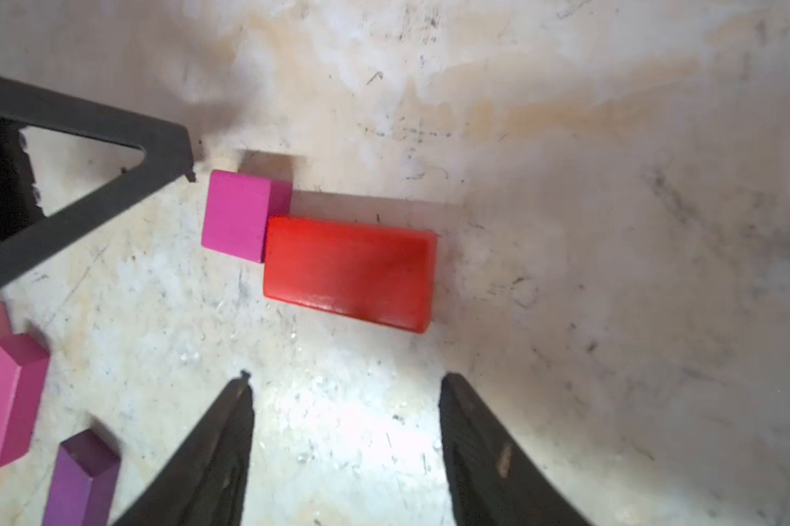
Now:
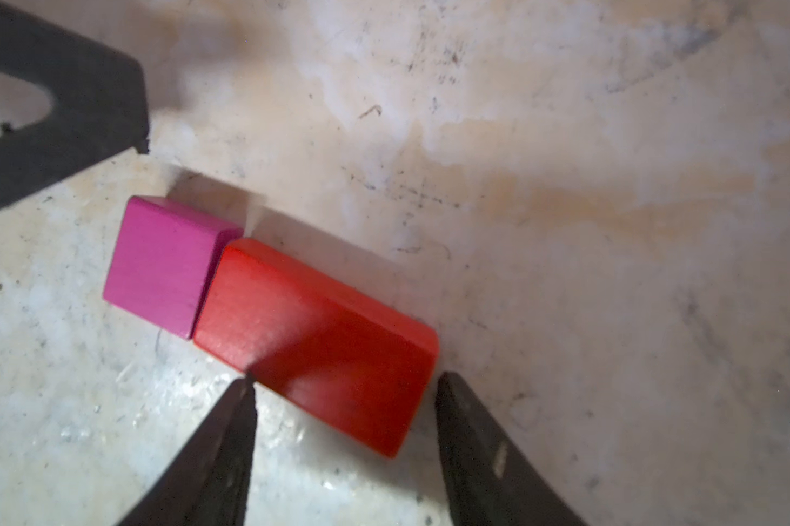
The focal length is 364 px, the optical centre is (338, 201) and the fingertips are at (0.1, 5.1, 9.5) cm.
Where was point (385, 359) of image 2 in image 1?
[401, 266]
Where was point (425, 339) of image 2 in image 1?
[428, 238]
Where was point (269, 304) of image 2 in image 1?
[308, 247]
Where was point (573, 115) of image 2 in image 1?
[533, 44]
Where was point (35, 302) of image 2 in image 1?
[157, 265]
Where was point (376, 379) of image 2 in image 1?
[396, 281]
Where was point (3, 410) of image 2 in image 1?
[141, 347]
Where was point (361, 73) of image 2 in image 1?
[365, 51]
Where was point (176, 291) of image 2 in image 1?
[248, 230]
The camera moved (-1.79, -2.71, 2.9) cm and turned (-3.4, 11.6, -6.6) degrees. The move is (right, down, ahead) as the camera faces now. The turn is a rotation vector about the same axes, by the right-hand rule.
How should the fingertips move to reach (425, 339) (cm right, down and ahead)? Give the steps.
Match in image 1: (428, 238)
Lens distortion: small
Corrected for the turn = (428, 238) rotated by (3.4, -11.6, 6.6) degrees = (349, 221)
Disparity in y = 221 − 339 = -118 px
Pixels from centre = 221 − 201 = 20 px
Depth = (focal length × move down − pixels from centre × move ahead) / disparity = (364 × (-2.71) − 20 × 2.9) / (-118) = (-986.44 − 58) / (-118) = -1044.44 / (-118) = 8.9 cm
Right of the camera ≈ 2.1 cm
Down from the camera ≈ 3.1 cm
Offset = (right, down, depth) − fingertips = (2.1, 3.1, 8.9) − (0.1, 5.1, 9.5) = (2.0, -2.0, -0.6) cm
If I closed now, would that point be between the fingertips? no
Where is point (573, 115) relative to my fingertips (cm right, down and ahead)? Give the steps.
Match in image 1: (533, 44)
Lens distortion: small
Corrected for the turn = (533, 44) rotated by (3.4, -11.6, 6.6) degrees = (466, 51)
Disparity in x = 466 − 573 = -107 px
Pixels from centre = 466 − 338 = 128 px
Depth = (focal length × move right − pixels from centre × move ahead) / disparity = (364 × (-1.79) − 128 × 2.9) / (-107) = (-651.56 − 371.2) / (-107) = -1022.76 / (-107) = 9.6 cm
Right of the camera ≈ 6.2 cm
Down from the camera ≈ -2.1 cm
Offset = (right, down, depth) − fingertips = (6.2, -2.1, 9.6) − (0.1, 5.1, 9.5) = (6.1, -7.2, 0.1) cm
If I closed now, would that point be between the fingertips? no
